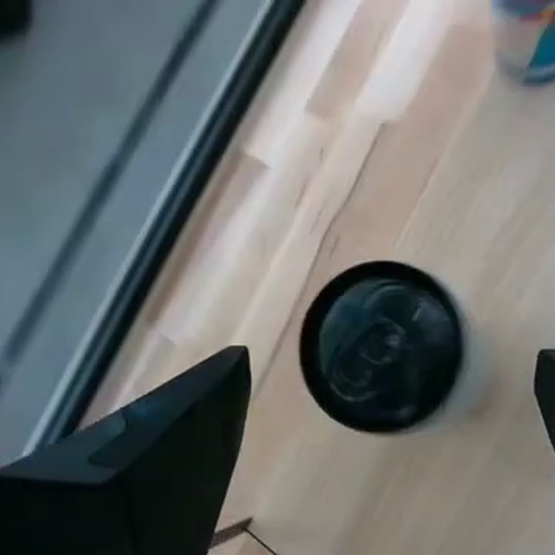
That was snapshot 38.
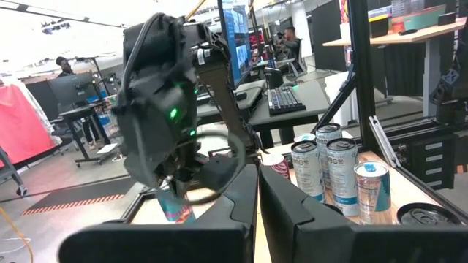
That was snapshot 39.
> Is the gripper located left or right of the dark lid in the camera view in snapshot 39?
Left
